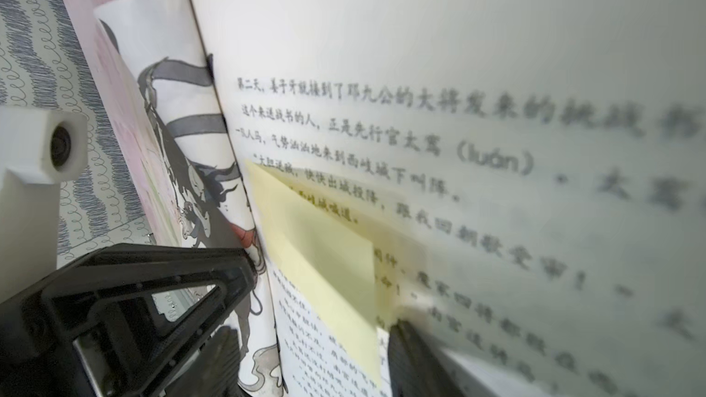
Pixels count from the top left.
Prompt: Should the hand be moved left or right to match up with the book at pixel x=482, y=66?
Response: Right

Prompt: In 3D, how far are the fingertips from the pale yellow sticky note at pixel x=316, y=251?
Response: 29 millimetres

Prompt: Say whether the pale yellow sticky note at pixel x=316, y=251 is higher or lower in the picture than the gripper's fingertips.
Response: Higher

